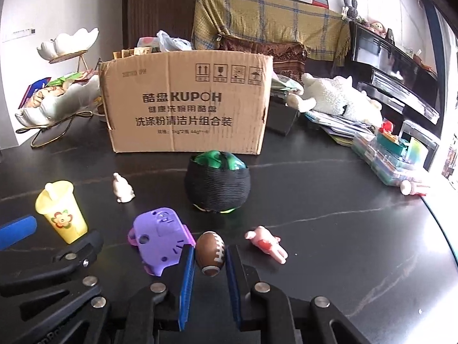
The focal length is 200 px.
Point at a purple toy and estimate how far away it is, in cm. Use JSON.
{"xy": [158, 233], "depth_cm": 14.9}
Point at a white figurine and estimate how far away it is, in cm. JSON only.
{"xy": [123, 189], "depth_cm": 20.0}
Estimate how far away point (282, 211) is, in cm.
20.4
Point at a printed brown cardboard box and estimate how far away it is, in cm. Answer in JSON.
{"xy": [194, 100], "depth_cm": 23.3}
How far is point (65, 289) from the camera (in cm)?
6.2
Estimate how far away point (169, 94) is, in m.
0.227
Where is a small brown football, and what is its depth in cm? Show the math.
Pixel: (210, 247)
Edge pixels: (209, 231), (209, 276)
Size in pixels = 276 - 231 = 45 px
Actual size ≈ 2.8 cm
Depth = focal length * actual size / size in pixels = 200 * 2.8 / 45 = 12.4 cm
